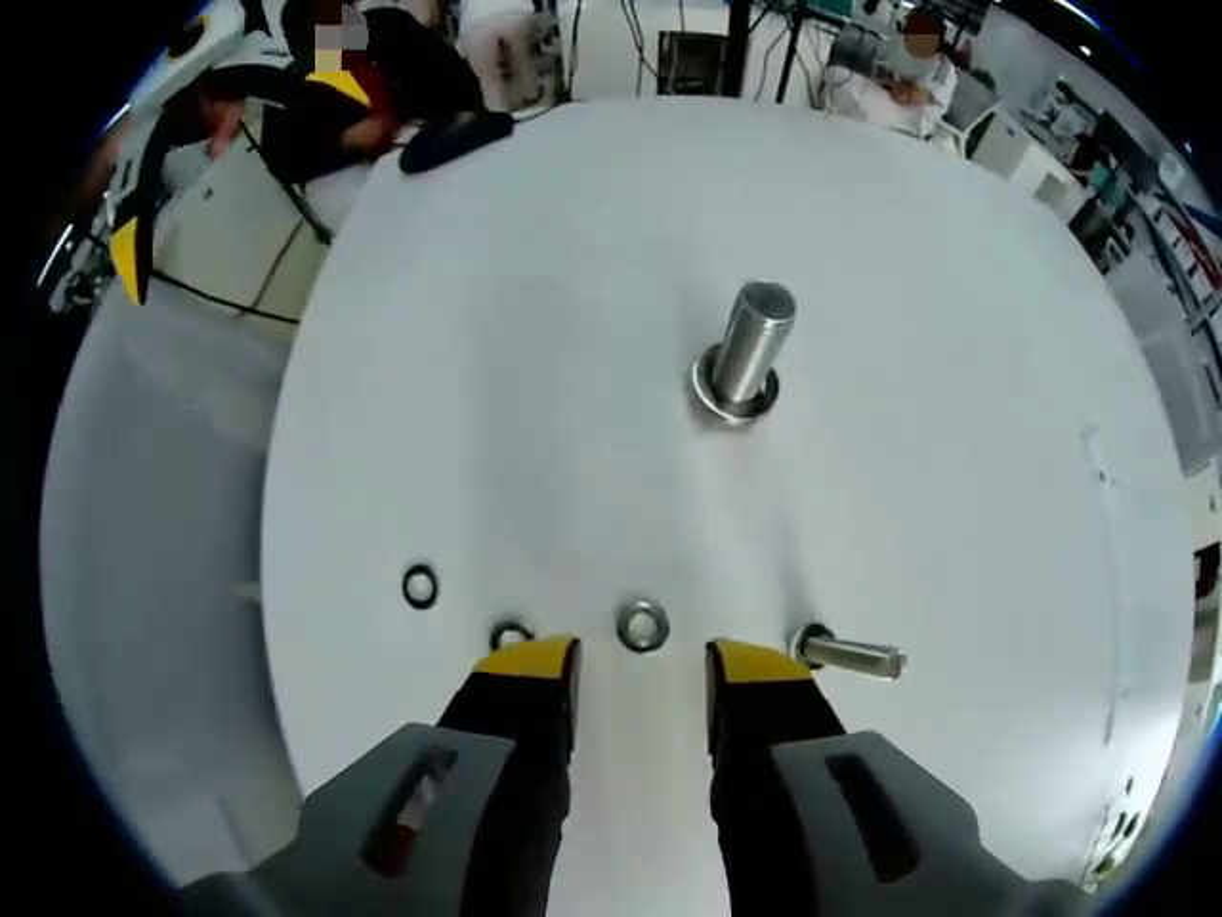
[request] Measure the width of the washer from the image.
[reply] 19 mm
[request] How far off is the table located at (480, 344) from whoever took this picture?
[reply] 181 mm
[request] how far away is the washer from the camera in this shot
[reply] 140 mm
